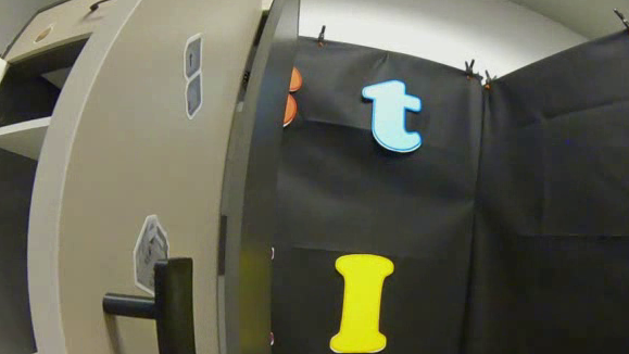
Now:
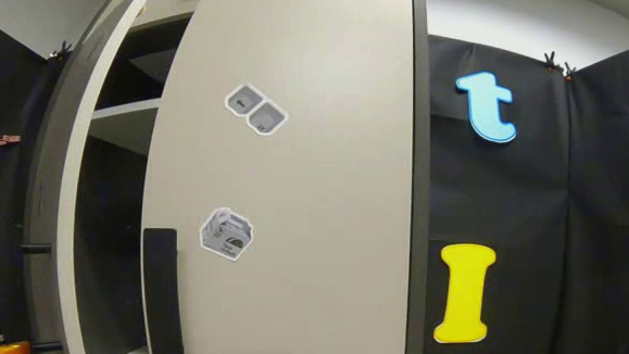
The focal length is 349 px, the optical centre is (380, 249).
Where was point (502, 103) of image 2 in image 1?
[409, 112]
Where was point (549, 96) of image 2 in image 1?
[463, 104]
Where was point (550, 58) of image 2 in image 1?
[469, 66]
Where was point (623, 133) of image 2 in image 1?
[533, 141]
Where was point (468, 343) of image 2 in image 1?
[366, 353]
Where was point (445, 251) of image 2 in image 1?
[340, 261]
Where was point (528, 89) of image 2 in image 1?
[442, 98]
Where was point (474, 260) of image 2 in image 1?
[370, 270]
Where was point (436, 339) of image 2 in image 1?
[332, 349]
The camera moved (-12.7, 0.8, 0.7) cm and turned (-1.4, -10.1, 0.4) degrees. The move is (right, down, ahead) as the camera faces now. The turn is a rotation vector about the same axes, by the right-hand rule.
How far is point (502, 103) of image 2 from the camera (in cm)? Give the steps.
Match in image 1: (409, 112)
Lens distortion: too large to triangulate
Estimated depth ≈ 103.5 cm
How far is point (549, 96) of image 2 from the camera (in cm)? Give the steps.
Match in image 1: (463, 104)
Lens distortion: too large to triangulate
Estimated depth ≈ 108.2 cm
